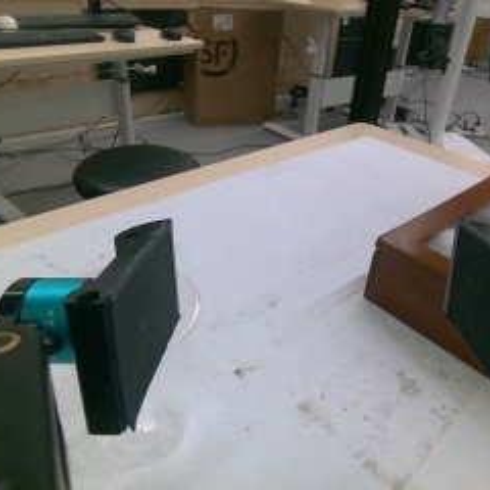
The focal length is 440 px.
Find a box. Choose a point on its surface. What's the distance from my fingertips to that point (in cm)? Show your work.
Where the fingertips would meet: pixel (313, 252), depth: about 11.2 cm
Box: pixel (229, 70), depth: about 253.3 cm
Forward = object depth - fingertip depth = 253.3 - 11.2 = 242.1 cm
Right of the fingertips: about -26.3 cm
Down from the fingertips: about -100.1 cm
Total distance = sqrt(forward^2 + right^2 + down^2) = sqrt(242.1^2 + (-26.3)^2 + (-100.1)^2) = 263.3 cm
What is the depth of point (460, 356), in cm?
32.6
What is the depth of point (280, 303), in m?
0.37
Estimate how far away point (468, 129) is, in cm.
291.8
